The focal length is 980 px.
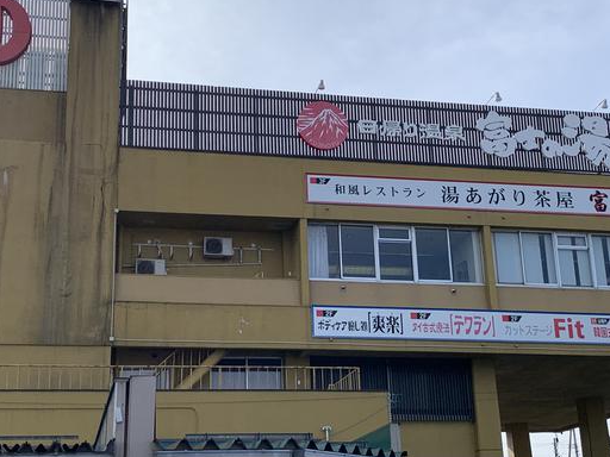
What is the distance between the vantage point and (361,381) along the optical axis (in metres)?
24.6

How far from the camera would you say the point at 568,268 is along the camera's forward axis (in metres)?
25.6

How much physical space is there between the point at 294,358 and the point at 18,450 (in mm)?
12643

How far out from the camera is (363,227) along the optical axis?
24790 millimetres

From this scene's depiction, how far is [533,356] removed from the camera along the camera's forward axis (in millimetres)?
24752

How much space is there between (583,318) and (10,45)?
16074 mm

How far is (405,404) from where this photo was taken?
2476 cm

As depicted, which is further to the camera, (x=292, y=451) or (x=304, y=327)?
(x=304, y=327)

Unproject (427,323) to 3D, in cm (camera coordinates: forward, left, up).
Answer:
(2387, -299, -232)

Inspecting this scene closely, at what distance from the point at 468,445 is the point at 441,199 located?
6.29 meters

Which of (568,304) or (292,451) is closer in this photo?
(292,451)

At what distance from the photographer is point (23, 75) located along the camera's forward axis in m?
24.5

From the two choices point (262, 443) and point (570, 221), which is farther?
point (570, 221)

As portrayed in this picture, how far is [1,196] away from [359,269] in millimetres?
8756

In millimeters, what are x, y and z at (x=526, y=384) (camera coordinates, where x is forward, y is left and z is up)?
(28509, -6458, -4579)

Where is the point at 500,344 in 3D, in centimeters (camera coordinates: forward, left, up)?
(2430, -488, -289)

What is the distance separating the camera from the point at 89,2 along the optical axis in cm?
2454

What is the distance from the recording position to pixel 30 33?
2479 centimetres

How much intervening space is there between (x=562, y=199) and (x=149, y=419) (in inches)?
670

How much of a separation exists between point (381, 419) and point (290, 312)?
147 inches

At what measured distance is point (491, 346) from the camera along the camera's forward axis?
953 inches
